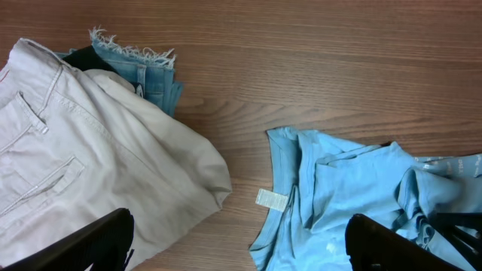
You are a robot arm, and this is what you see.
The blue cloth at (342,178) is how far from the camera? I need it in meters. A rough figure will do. 0.39 m.
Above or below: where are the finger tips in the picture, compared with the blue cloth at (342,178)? Below.
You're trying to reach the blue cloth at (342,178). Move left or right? Right.
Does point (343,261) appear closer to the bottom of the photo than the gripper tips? Yes.
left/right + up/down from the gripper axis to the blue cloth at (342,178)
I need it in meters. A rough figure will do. Right by 0.16 m, down by 0.16 m.
